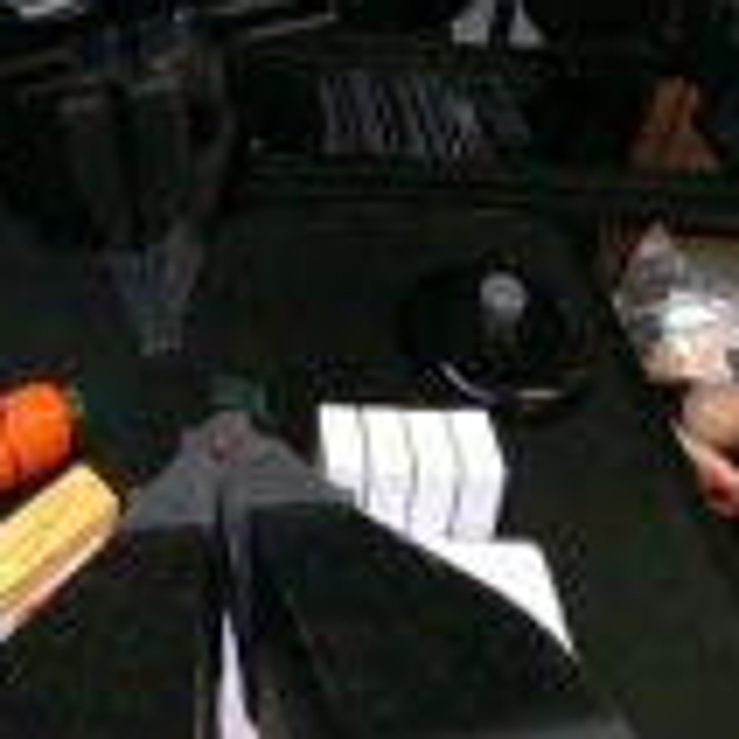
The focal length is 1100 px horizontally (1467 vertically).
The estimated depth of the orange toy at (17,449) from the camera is 51.6cm.
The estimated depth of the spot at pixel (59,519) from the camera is 47.0cm.
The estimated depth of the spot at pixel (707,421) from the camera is 91.9cm.
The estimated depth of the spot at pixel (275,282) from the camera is 68.4cm.
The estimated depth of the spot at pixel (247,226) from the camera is 71.3cm.
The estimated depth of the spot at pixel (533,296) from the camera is 67.9cm.
